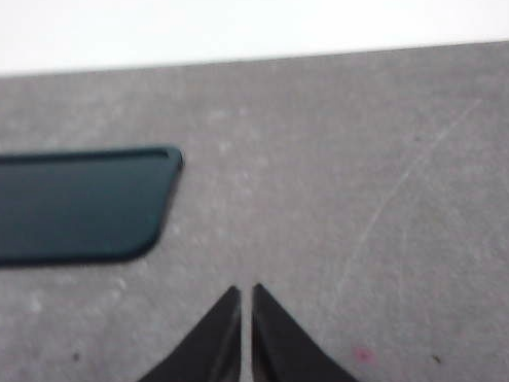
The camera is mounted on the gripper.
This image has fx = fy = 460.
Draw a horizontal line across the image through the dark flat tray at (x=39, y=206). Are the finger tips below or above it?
Below
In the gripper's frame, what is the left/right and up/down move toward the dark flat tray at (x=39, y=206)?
Left: 6.8 inches, down: 3.3 inches
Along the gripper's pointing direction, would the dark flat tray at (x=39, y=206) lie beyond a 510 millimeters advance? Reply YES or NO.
NO
